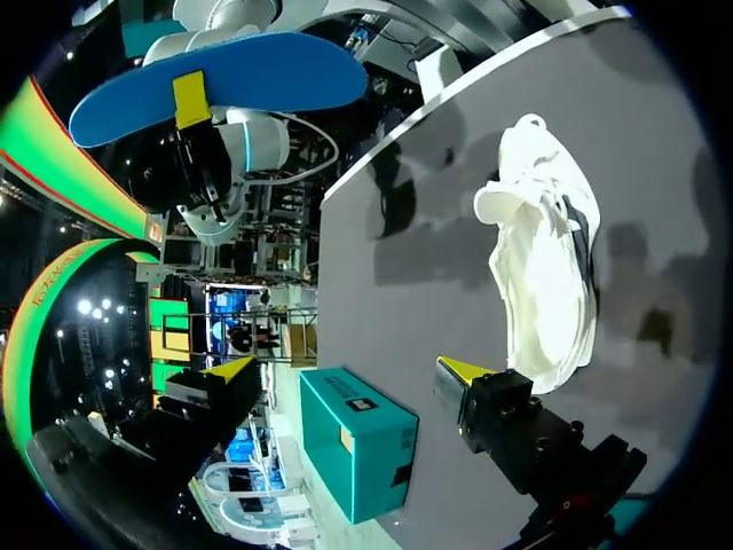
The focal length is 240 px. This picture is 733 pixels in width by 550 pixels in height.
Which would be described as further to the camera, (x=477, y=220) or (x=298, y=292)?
(x=298, y=292)

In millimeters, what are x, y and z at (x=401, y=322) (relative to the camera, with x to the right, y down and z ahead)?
(86, 97, 478)

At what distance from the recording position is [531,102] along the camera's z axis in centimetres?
21.0

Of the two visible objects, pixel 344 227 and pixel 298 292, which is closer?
pixel 344 227

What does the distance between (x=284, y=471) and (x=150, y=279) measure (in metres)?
6.045

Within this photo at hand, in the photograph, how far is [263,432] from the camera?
4937 millimetres

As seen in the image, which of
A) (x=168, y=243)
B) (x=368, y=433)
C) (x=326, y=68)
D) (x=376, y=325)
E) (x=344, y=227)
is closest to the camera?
(x=326, y=68)

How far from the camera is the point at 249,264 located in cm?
214.4

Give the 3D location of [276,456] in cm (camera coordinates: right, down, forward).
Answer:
(-189.8, 422.3, 421.1)

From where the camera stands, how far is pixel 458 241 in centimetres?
35.7

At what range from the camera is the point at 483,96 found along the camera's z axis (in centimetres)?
28.5

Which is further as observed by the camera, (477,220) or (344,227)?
(344,227)

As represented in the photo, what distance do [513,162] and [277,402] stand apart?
6628 mm

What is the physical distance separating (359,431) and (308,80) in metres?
0.483

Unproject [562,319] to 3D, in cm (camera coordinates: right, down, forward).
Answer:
(17.6, 3.8, 15.1)

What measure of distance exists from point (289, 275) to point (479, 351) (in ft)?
7.433

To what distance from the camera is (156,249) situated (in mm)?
4834

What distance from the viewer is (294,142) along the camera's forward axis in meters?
2.612

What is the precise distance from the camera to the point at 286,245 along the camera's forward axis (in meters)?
2.336

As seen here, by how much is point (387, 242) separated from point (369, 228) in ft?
0.325

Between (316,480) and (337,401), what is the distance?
4.899 m

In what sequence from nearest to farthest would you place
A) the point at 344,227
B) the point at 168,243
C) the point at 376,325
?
the point at 376,325 → the point at 344,227 → the point at 168,243

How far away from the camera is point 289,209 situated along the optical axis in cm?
238.5
